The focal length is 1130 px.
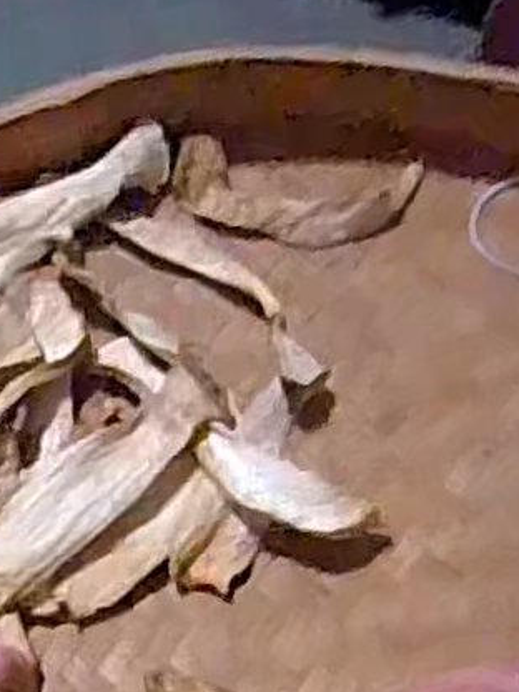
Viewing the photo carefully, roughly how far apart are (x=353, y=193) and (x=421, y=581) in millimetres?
167

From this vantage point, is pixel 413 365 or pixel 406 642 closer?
pixel 406 642

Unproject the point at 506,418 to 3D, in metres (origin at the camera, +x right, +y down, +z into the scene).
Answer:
(0.096, 0.029, 0.453)

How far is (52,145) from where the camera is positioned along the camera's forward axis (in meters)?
0.463

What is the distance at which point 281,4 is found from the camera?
5.295 feet

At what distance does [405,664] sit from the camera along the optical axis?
1.292 feet

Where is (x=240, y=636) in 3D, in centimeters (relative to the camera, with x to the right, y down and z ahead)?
(-0.6, 10.2, 39.0)

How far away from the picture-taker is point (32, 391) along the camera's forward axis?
16.52 inches

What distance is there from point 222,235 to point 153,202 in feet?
0.105

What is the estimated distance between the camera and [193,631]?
1.274 ft

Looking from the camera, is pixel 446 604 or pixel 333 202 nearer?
pixel 446 604

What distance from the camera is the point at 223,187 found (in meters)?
0.487

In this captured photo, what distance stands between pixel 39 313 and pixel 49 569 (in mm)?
102

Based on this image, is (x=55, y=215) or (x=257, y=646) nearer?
(x=257, y=646)

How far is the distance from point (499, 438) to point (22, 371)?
0.186 meters

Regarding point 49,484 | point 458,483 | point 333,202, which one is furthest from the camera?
point 333,202

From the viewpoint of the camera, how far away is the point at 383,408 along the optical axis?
1.495 feet

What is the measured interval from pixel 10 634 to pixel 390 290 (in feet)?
0.699

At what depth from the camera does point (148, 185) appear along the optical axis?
470 millimetres

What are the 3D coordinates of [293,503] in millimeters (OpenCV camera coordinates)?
(12, 56, 399)

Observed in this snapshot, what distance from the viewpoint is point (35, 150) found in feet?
1.509

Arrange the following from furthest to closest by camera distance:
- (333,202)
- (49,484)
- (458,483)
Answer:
(333,202), (458,483), (49,484)
